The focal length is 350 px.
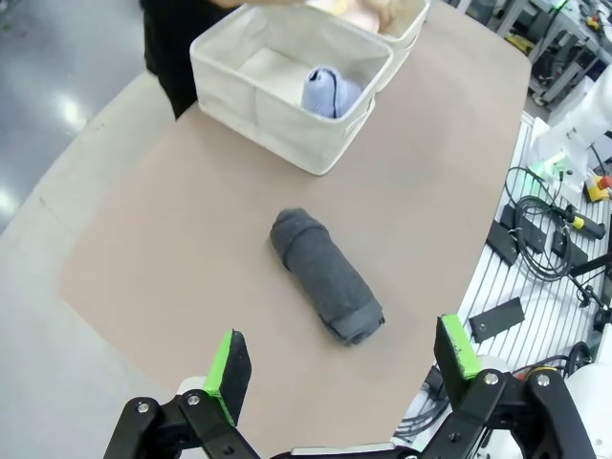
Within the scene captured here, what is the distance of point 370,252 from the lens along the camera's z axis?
54.7 cm

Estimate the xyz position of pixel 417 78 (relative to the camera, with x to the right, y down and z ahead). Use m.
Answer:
(0.250, -0.341, 0.688)

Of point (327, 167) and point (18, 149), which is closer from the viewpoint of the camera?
point (327, 167)

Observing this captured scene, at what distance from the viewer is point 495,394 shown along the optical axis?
0.080 metres

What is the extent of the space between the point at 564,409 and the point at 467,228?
1.856ft

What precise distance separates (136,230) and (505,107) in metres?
0.836

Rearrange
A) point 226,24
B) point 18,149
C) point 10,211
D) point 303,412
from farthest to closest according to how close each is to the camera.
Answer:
point 18,149
point 10,211
point 226,24
point 303,412

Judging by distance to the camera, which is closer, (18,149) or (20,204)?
(20,204)

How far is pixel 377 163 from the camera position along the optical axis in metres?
0.602

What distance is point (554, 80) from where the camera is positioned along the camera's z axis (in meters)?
1.820

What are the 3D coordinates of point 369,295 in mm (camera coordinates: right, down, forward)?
(89, 86, 460)

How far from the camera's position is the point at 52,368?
1.122 metres

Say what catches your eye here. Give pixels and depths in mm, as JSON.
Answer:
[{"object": "dark grey rolled towel", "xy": [326, 277], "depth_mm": 454}, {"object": "light blue cone-folded towel", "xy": [332, 91], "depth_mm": 493}]

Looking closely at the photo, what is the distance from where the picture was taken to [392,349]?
19.70 inches

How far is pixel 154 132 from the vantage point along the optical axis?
1.543m

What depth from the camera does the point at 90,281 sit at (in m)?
0.478

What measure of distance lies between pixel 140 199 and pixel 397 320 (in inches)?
18.10

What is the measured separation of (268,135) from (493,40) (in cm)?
77.5
